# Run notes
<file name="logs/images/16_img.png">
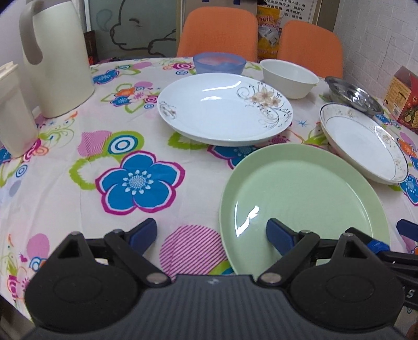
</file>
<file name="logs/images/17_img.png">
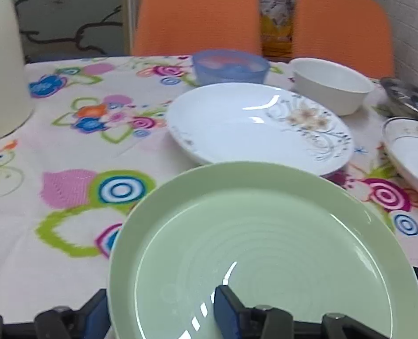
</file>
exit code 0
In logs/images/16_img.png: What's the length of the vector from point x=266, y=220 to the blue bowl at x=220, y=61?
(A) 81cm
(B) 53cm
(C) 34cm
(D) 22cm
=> C
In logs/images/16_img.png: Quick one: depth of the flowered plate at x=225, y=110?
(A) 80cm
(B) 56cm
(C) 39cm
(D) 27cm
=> D
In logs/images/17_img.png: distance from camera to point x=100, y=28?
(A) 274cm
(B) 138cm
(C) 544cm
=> B
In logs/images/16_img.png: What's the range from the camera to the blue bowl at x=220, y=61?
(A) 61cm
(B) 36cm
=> B
